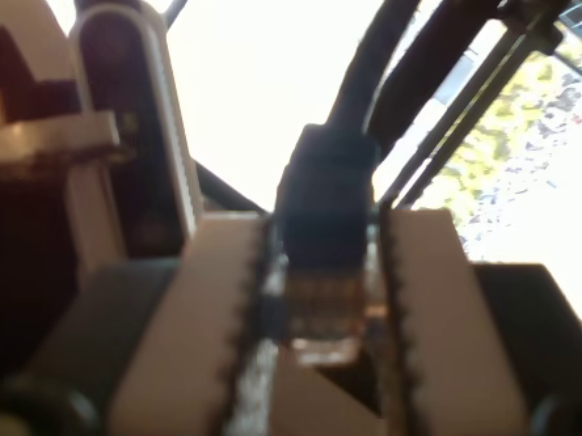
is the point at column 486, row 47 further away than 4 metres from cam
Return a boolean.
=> False
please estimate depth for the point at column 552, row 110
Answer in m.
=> 3.20 metres
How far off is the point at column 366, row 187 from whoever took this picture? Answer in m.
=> 0.12 metres
